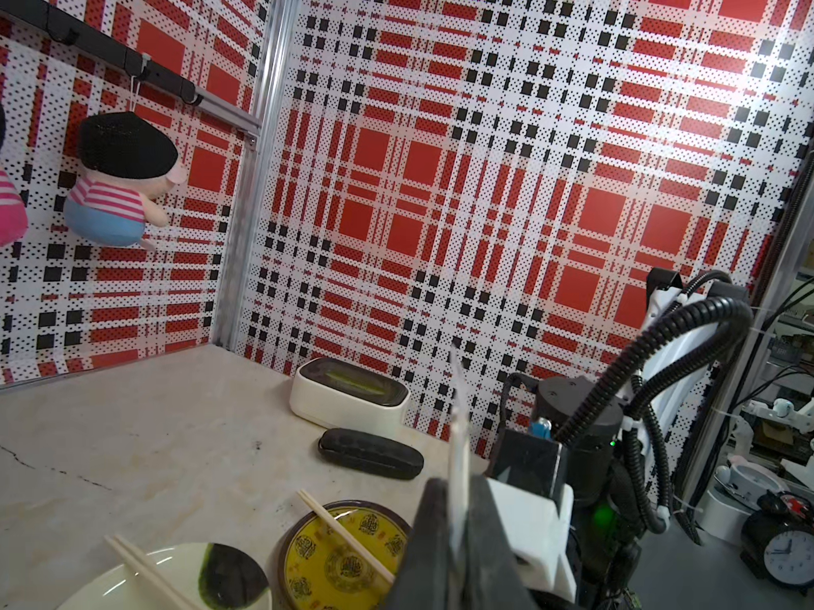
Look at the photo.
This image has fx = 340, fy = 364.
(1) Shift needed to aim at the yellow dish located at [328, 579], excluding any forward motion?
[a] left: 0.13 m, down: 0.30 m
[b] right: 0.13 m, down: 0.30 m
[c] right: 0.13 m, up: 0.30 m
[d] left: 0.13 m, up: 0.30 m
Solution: a
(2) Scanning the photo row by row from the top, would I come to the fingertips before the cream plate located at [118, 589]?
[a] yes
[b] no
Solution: a
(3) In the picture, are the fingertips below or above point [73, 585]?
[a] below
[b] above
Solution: b
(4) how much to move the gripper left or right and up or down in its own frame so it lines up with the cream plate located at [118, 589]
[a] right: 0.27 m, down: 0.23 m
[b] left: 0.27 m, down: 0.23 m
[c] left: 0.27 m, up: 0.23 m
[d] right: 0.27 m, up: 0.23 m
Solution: b
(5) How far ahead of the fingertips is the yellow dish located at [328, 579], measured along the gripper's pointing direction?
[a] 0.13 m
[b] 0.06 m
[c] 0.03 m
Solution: a
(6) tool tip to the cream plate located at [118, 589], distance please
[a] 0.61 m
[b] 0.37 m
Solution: b
